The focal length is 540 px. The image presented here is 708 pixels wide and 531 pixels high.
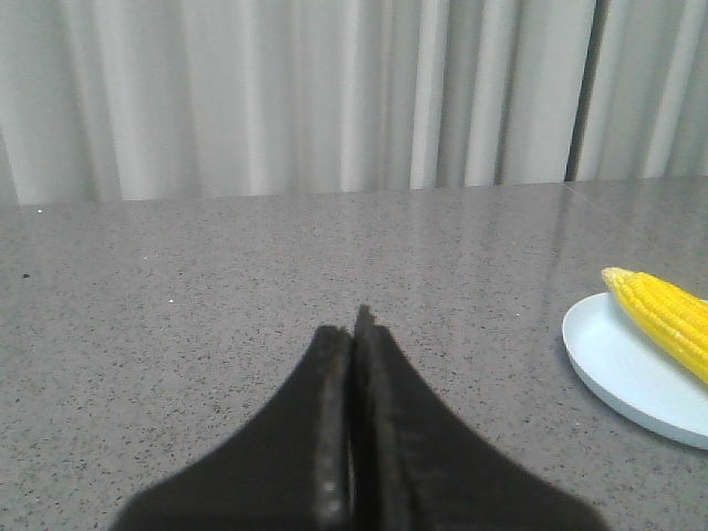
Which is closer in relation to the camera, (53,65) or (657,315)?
(657,315)

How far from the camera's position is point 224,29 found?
68.6 cm

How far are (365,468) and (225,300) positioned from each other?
17.43 inches

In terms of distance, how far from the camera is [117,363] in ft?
1.402

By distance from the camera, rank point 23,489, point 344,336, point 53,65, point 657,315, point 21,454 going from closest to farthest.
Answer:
1. point 344,336
2. point 23,489
3. point 21,454
4. point 657,315
5. point 53,65

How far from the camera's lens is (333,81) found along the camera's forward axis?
2.413 ft

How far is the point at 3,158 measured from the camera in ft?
2.334

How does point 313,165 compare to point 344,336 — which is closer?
point 344,336

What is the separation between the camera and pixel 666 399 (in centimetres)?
38.9

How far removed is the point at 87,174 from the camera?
2.467ft

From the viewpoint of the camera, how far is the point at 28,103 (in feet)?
2.255

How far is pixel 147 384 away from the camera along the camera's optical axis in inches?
15.91

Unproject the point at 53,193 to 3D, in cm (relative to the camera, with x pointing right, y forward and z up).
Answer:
(-40.9, 74.3, 6.5)

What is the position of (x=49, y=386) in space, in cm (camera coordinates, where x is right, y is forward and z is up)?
(-22.4, 40.1, -10.7)

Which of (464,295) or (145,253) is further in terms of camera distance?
(145,253)

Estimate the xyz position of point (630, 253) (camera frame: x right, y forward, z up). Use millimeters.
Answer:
(306, 609, -14)

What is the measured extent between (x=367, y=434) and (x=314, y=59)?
2.278 ft

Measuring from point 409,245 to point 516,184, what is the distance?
31.8 centimetres

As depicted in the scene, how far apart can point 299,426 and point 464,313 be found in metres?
0.432

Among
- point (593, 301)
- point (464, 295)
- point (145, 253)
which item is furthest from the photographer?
point (145, 253)

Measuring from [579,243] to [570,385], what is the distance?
0.270m

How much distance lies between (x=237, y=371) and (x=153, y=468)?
98 mm

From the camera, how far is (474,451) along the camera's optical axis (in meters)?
0.072
